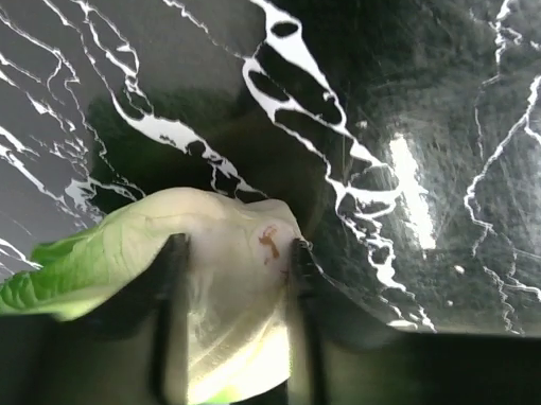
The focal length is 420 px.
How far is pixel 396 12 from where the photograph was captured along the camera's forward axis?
99 millimetres

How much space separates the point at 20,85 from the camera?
15.3cm

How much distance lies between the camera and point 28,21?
0.418ft

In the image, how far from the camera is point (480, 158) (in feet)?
0.415

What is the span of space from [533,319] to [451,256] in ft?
0.184

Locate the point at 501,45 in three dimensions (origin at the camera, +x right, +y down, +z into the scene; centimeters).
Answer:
(5.4, -3.7, 9.9)

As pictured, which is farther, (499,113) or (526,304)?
(526,304)

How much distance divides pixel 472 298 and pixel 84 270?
16.3 centimetres

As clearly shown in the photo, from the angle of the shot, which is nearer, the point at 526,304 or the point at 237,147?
the point at 237,147

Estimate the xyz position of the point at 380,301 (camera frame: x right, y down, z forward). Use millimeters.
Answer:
(55, 50, 211)

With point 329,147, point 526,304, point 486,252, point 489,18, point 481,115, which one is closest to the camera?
point 489,18

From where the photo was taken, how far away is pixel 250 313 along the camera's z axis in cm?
13.7

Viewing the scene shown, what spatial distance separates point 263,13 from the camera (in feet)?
0.350

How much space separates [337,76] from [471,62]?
3.3cm

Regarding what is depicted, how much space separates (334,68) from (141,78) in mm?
64

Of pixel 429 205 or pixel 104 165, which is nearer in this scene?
pixel 429 205

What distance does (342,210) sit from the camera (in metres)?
0.163

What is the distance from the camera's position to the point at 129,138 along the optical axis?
0.527ft

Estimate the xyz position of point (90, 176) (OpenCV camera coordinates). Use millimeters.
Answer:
(-85, -12, 191)

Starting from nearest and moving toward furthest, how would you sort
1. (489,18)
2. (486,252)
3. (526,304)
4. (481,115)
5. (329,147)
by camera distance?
(489,18) < (481,115) < (329,147) < (486,252) < (526,304)

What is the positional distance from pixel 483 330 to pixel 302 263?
8.6cm

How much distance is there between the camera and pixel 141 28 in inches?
4.69

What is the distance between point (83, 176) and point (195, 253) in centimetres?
9.1
